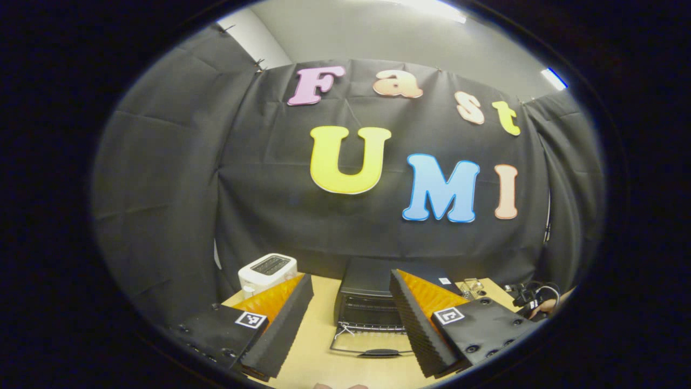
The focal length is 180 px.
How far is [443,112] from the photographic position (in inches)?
25.05

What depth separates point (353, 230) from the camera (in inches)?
27.93

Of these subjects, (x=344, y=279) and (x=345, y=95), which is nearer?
(x=344, y=279)

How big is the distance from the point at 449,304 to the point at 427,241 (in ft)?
2.217

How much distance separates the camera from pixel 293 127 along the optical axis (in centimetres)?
74.6

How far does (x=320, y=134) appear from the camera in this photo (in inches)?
28.82

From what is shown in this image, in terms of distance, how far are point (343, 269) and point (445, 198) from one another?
0.582 m

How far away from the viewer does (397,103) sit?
67.6 centimetres

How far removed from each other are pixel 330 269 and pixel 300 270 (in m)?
0.155

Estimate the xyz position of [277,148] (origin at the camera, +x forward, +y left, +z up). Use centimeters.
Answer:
(74.6, 32.4, 27.0)

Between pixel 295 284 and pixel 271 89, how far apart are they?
110.9cm

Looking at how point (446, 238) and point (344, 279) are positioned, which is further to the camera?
point (446, 238)

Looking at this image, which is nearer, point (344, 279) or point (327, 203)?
point (344, 279)

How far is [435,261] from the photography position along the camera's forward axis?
2.167 ft

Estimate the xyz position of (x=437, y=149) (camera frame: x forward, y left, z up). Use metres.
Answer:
(0.655, -0.403, 0.244)

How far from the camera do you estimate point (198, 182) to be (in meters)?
0.576

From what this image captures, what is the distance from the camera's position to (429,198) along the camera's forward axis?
0.667 m
